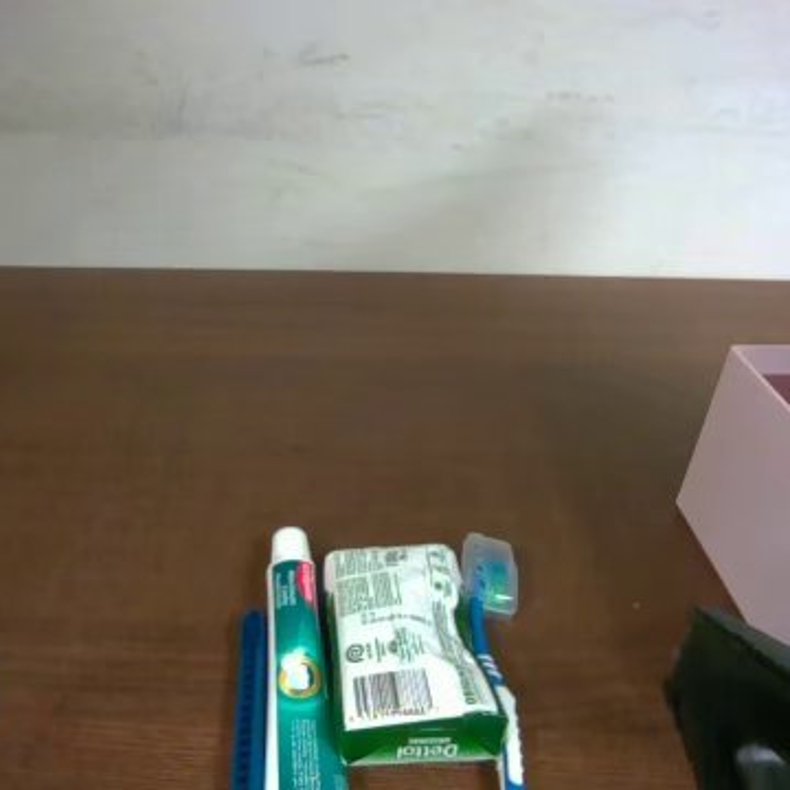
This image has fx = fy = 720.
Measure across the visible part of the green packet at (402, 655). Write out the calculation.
Real span ≈ 4.9 cm
Opposite edges: (331, 660), (467, 651)
Span in the image = √((467 - 331)² + (660 - 651)²) = 136 px
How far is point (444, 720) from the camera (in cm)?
23.4
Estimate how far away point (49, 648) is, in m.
0.293
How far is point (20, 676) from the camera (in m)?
0.281
